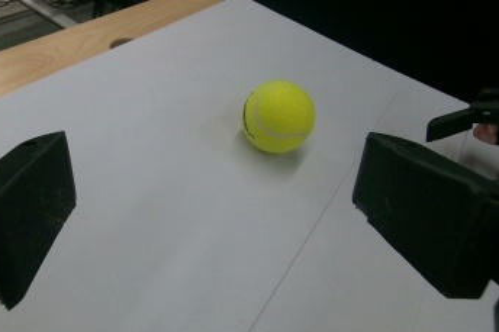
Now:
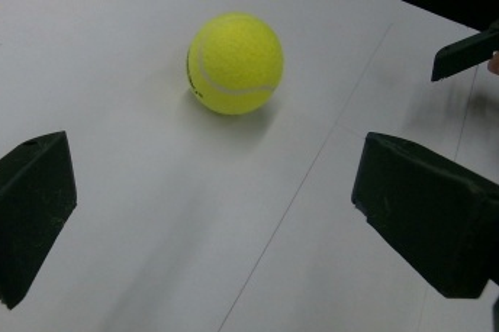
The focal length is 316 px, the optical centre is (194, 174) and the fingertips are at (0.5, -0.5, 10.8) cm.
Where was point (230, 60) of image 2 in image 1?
[279, 113]
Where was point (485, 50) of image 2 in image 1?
[468, 120]
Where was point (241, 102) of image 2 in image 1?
[282, 143]
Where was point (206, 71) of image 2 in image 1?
[260, 119]
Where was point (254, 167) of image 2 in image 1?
[286, 194]
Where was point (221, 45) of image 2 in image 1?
[272, 102]
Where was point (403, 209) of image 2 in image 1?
[403, 208]
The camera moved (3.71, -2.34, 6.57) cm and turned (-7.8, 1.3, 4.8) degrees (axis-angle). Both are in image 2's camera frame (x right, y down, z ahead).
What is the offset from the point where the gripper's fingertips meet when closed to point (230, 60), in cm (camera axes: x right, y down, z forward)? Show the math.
In image 1: (279, 113)
Lens distortion: small
Without the rotation = (279, 113) rotated by (7.8, -1.3, -4.8) degrees = (267, 60)
Shift in x = 267 - 230 = 37 px
Pixels from centre = 267 - 194 = 73 px
Depth = (focal length * move right - pixels from centre * move ahead) / shift = (316 * 3.71 - 73 * 6.57) / 37 = (1172.36 - 479.61) / 37 = 692.75 / 37 = 18.7 cm
Right of the camera = (x - centre x) * depth / focal length = (230 - 194) * 18.7 / 316 = 2.1 cm
Down from the camera = (y - centre y) * depth / focal length = (60 - 174) * 18.7 / 316 = -6.7 cm
From the fingertips = (right, down, depth) - fingertips = (2.1, -6.7, 18.7) - (0.5, -0.5, 10.8) = (1.6, -6.2, 7.9) cm
Would closing now pinch that exact spot? no
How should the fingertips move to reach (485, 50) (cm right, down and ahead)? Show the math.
In image 1: (468, 120)
Lens distortion: small, but there's too little parallax to triangulate reliably
Depth ~ 23.2 cm
Right of the camera ~ 21.5 cm
Down from the camera ~ -9.2 cm
From the fingertips = (right, down, depth) - fingertips = (21.5, -9.2, 23.2) - (0.5, -0.5, 10.8) = (21.0, -8.7, 12.4) cm
Would closing now pinch that exact spot? no
